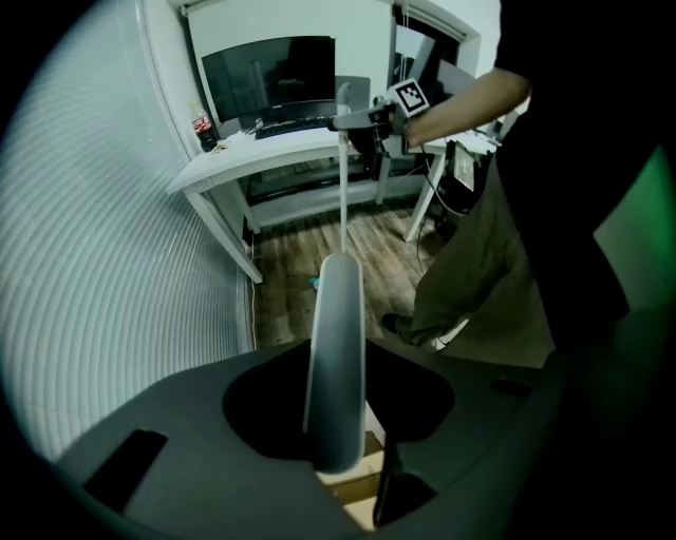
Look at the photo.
what is distance between the surface at <203, 197> and the surface at <374, 235>
Give it in cm. Roughly is fine. Format: JSON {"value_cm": 109}
Quick one: how much further out is the surface at <374, 235> than the surface at <203, 197>, in cm? Roughly is fine. Format: JSON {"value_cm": 74}
Estimate the camera's range to the surface at <244, 225>. Give it in cm. Roughly is fine. Format: JSON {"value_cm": 122}
whats closer to the camera the surface at <312, 129> or the surface at <363, 225>
Format: JSON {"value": "surface at <312, 129>"}
What depth does the camera see the surface at <226, 315> at, in cm? Roughly is fine. Format: JSON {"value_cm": 69}
